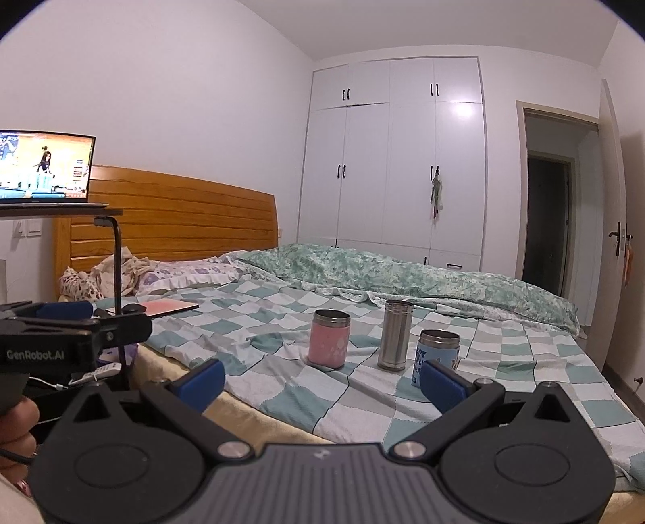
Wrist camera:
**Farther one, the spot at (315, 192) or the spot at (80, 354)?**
spot at (315, 192)

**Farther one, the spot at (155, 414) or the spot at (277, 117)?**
spot at (277, 117)

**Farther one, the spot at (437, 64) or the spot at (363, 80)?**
spot at (363, 80)

